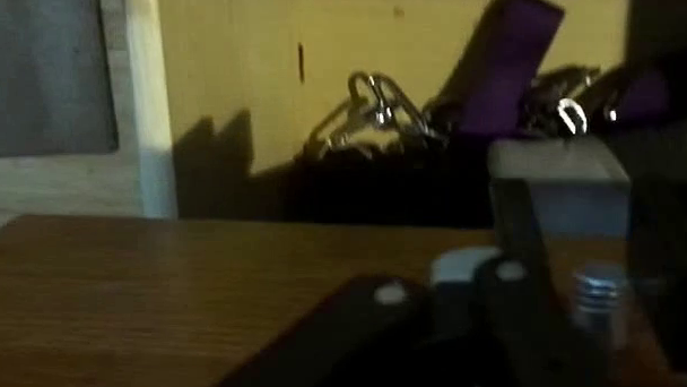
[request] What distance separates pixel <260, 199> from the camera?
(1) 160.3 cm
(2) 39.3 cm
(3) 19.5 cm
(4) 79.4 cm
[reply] 2
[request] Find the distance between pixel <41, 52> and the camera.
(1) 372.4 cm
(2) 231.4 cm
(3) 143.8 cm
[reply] 3
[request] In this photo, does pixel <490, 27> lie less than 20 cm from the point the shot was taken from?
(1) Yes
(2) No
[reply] 2
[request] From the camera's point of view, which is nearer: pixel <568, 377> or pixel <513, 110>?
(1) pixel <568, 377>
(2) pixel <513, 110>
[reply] 1
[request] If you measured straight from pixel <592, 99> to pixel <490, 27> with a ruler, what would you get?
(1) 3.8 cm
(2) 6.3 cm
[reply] 2
